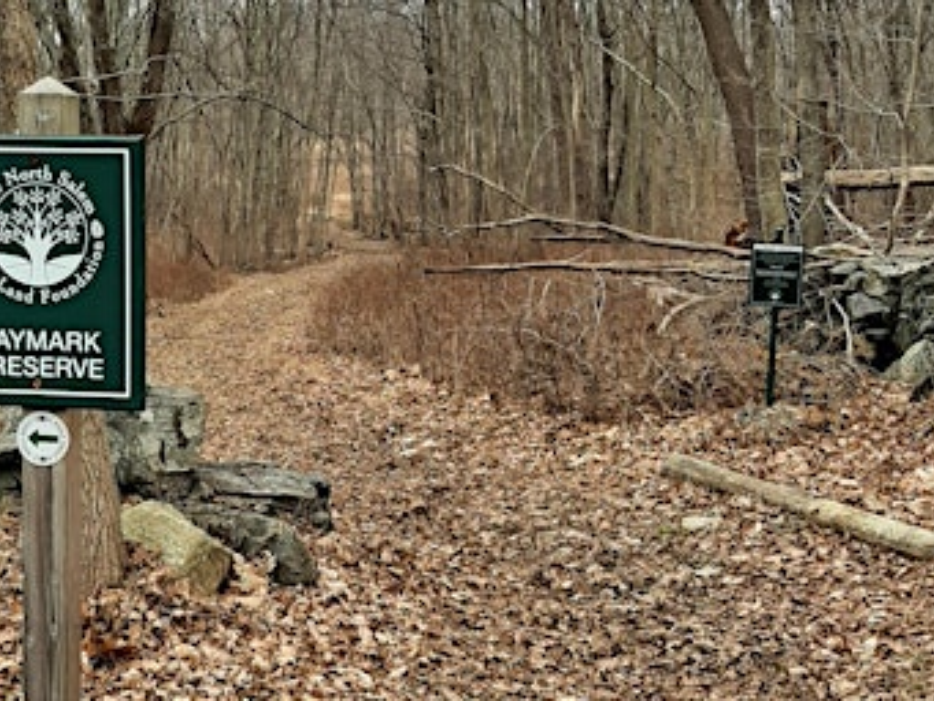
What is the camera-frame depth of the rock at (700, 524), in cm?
829.7
